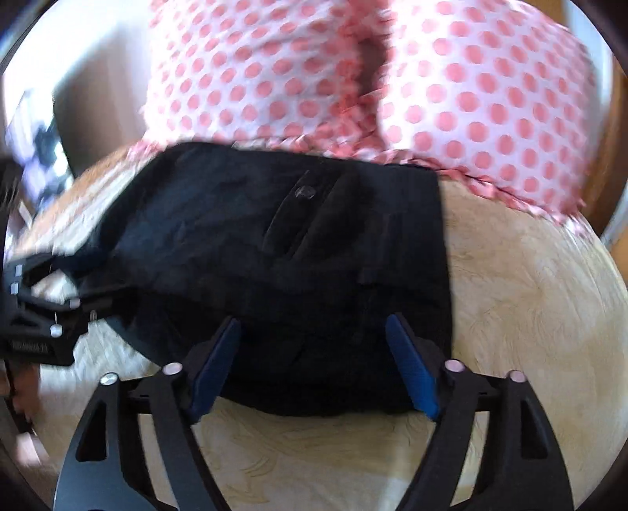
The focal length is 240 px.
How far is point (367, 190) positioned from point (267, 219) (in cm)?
8.6

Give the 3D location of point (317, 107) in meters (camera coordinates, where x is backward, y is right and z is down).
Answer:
(-0.298, 0.005, -0.211)

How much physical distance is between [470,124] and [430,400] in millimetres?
313

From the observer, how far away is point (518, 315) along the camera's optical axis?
13.9 cm

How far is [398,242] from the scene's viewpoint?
153 mm

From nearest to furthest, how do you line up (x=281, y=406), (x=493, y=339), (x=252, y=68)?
1. (x=281, y=406)
2. (x=493, y=339)
3. (x=252, y=68)

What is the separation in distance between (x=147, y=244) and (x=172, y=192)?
6.9 centimetres

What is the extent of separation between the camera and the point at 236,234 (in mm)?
163

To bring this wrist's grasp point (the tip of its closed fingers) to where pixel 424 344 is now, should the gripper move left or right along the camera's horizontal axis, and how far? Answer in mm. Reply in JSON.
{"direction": "right", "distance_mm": 41}

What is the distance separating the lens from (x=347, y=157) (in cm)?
28.3

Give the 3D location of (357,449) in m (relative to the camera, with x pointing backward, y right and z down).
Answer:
(-0.093, 0.022, 0.096)

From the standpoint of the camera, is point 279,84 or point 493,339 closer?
point 493,339

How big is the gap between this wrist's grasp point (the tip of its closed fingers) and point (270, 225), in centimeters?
7.5

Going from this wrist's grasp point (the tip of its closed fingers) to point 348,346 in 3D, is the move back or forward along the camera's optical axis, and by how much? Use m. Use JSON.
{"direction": "back", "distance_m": 0.021}

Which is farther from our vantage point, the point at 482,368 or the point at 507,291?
the point at 507,291

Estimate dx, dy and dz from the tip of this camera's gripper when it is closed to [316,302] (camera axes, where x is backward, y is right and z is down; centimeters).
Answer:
(0.2, 0.0, -1.3)

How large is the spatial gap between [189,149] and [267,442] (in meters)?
0.307

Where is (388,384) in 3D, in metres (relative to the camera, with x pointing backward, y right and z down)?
(-0.096, 0.034, 0.058)

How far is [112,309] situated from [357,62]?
1.415 feet

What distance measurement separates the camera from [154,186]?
0.218 m

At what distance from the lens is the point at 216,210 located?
0.180 meters

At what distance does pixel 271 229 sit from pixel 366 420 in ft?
0.435

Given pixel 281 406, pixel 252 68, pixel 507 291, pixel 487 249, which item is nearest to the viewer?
pixel 281 406

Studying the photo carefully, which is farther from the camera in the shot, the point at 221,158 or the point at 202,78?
the point at 202,78

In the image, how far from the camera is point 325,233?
163 mm

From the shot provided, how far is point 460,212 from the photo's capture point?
0.751 feet

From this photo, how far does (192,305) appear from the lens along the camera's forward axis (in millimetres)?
124
